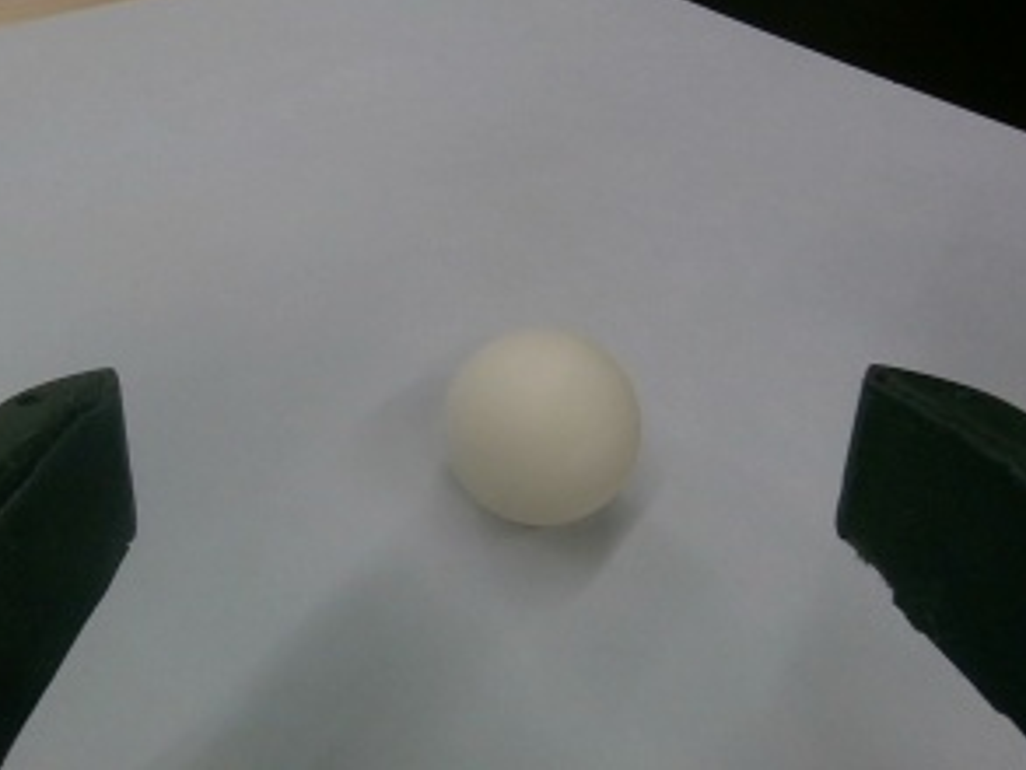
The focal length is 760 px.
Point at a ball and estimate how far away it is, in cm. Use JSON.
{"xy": [544, 425], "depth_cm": 14.0}
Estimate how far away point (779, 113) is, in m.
0.315
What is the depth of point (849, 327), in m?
0.223
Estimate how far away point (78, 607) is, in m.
0.073
